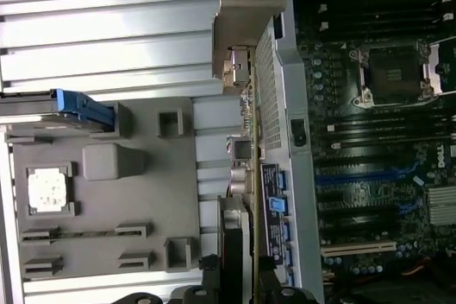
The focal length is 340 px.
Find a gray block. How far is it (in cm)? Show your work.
Pixel: (105, 161)
Edges: (114, 143), (114, 179)
Size in the image = 179 - 143 = 36 px
True size: about 2.8 cm
Depth = focal length * true size / size in the image = 340 * 2.8 / 36 = 26.4 cm
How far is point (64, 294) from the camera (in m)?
0.421
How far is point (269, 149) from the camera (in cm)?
33.0
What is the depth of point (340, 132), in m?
0.396
